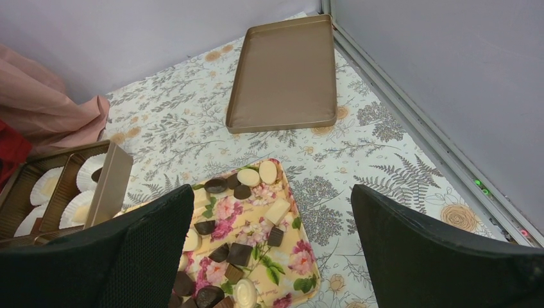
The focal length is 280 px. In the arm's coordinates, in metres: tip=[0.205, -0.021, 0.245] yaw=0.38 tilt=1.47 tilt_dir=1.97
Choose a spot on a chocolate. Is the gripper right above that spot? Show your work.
Chocolate: at (240, 250)
Where the gripper would land: (315, 275)
Offset right in the image ≈ -0.096 m
Offset up in the image ≈ 0.035 m
Image right, in the arm's axes = (cos(yaw), sin(yaw)) = (cos(0.38), sin(0.38)) = (0.929, 0.371)
Image up, in the arm's axes = (-sin(yaw), cos(yaw)) = (-0.371, 0.929)
Move = offset right × image right + offset up × image up = -0.096 × (0.929, 0.371) + 0.035 × (-0.371, 0.929) = (-0.102, -0.003) m
Goal = tip + move = (0.205, -0.021) + (-0.102, -0.003) = (0.103, -0.024) m
Length of the move = √((-0.102)² + (-0.003)²) = 0.102 m
Lined up (within 0.02 m)? 0.102 ≥ 0.02, so no
